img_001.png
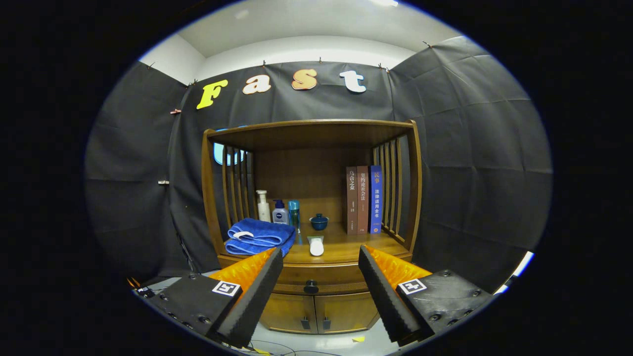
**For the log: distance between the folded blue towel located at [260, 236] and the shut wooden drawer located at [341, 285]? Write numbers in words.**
Two hundred sixty-six millimetres

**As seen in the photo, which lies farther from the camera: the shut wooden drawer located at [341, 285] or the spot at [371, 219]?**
The spot at [371, 219]

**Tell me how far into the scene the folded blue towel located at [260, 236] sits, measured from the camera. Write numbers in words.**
Three hundred ninety-seven millimetres

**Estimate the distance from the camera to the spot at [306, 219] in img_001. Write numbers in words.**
Six hundred ninety millimetres

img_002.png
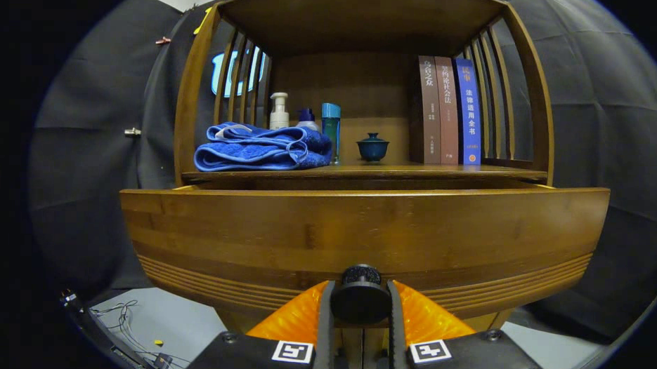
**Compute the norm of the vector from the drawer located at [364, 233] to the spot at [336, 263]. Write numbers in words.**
Thirty-two millimetres

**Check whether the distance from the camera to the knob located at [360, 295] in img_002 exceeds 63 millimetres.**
Yes

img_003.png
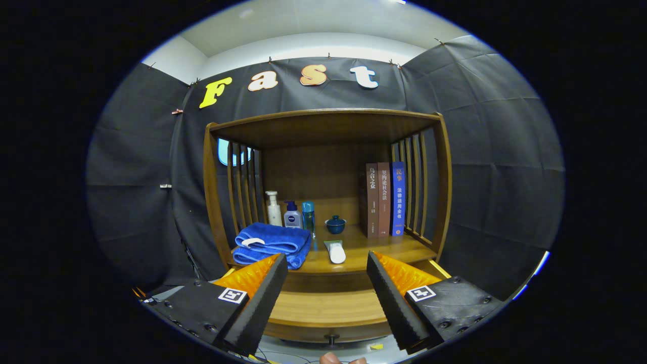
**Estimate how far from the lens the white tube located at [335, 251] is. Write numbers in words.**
Three hundred sixty-three millimetres

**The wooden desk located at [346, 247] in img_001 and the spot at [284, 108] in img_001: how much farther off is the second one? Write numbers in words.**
Five hundred sixteen millimetres

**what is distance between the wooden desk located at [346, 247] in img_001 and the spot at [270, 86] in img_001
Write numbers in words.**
One thousand two hundred thirty-six millimetres

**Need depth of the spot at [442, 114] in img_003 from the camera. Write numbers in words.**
Seven hundred three millimetres

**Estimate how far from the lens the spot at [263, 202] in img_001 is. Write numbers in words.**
Five hundred sixty millimetres

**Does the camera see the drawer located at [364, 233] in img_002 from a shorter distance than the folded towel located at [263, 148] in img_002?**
Yes

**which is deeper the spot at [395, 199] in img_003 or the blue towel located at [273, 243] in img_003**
The spot at [395, 199] in img_003

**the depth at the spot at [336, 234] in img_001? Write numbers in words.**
Five hundred fifty millimetres

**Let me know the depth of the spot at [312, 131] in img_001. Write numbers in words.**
Three hundred ninety-one millimetres

